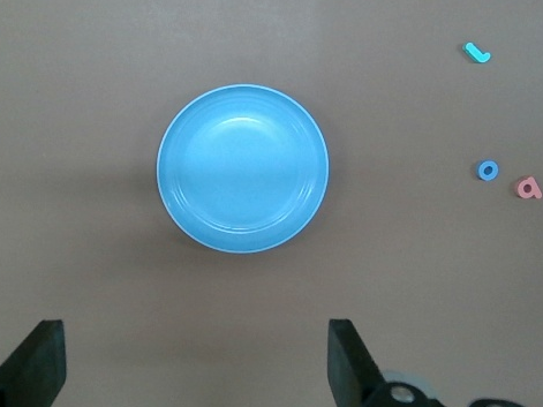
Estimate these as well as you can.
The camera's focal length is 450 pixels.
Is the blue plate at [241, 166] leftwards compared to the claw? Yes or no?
No.
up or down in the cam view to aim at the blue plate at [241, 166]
Up.
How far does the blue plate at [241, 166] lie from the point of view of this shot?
53.2 cm.
